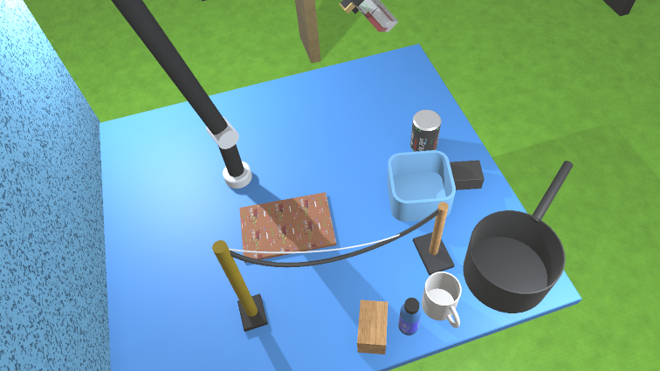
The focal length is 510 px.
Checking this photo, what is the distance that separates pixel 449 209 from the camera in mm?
1247

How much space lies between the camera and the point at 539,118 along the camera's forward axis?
2.298 meters

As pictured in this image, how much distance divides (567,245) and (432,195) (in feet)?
3.011

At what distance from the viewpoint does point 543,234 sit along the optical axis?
3.719 feet

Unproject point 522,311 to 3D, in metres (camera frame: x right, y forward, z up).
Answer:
(0.425, 1.111, -0.277)

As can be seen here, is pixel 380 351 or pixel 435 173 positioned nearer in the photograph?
pixel 380 351

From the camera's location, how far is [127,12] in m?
0.869

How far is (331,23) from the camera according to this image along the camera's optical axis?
278.1 cm

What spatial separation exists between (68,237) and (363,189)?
68.8 centimetres

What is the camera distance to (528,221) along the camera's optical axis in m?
1.142

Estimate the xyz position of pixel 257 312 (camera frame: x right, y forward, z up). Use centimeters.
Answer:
(-16.0, 114.4, -28.2)

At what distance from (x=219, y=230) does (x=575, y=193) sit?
1501 millimetres

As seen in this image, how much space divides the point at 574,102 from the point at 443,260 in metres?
1.560

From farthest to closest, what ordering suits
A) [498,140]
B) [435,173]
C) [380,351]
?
[498,140] > [435,173] > [380,351]

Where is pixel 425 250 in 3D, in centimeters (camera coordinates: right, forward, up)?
(22.8, 120.4, -15.4)

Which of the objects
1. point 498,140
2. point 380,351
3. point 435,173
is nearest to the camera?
point 380,351

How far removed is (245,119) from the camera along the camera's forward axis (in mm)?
1503

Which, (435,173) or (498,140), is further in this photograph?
(498,140)

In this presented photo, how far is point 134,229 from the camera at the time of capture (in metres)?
1.308

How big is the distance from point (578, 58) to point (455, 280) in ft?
6.327

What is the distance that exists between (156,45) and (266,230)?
0.520 m

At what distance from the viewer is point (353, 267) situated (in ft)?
3.960
